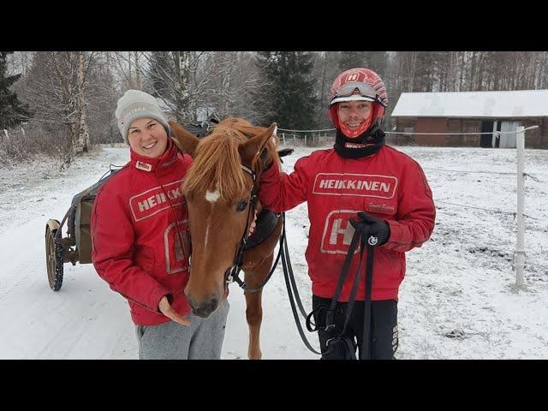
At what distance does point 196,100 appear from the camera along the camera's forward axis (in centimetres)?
1662

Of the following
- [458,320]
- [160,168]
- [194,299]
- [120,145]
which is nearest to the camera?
[194,299]

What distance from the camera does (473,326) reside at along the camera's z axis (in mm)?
3443

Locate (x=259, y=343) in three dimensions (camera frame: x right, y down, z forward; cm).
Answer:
(-13, 121, 313)

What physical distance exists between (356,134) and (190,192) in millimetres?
937

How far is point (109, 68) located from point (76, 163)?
21176 mm

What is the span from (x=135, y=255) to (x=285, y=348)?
6.42ft

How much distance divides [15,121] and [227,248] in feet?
86.0

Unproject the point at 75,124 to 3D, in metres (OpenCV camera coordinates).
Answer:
(-10.47, -4.27, 18.86)

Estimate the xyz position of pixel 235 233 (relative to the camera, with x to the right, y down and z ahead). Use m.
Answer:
(-0.19, 0.13, 1.71)

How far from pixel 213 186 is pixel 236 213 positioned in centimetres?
18

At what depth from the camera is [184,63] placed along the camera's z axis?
47.5 feet

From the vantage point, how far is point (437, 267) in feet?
16.2

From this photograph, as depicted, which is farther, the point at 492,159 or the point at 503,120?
the point at 503,120

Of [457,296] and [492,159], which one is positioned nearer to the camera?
[457,296]

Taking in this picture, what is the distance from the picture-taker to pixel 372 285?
72.6 inches

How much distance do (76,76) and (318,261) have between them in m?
21.0

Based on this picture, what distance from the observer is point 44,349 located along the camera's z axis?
3061mm

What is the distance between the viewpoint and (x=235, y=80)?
24609 mm

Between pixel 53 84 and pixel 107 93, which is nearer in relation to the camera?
pixel 53 84

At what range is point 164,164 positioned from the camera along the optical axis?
182 centimetres

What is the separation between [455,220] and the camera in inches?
281

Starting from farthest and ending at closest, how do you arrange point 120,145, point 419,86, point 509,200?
point 419,86 > point 120,145 > point 509,200
